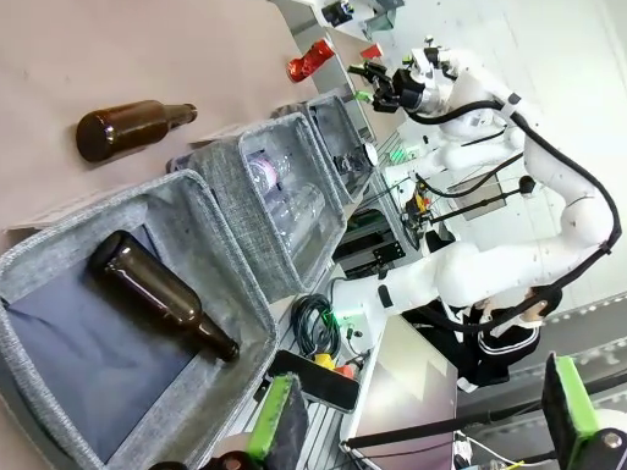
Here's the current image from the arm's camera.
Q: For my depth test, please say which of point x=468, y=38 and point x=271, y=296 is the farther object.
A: point x=468, y=38
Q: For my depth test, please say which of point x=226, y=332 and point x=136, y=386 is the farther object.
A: point x=226, y=332
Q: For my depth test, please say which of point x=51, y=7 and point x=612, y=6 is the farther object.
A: point x=612, y=6
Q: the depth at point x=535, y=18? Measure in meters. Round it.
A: 2.76 m
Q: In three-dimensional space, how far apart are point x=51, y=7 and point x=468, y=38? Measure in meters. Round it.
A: 3.23 m
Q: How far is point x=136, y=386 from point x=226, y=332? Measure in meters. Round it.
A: 0.14 m
